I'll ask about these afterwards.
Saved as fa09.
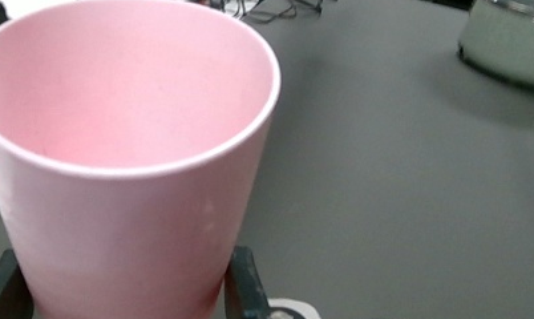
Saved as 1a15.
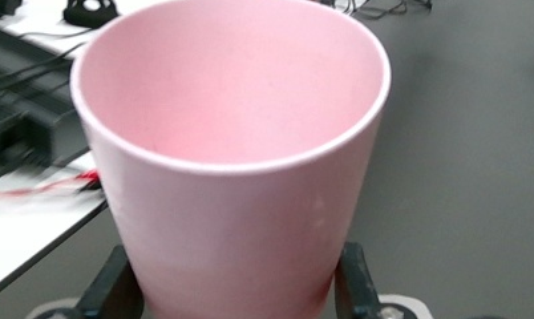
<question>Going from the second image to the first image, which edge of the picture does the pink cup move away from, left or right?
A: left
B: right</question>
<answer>B</answer>
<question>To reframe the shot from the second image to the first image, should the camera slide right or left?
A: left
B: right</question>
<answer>B</answer>
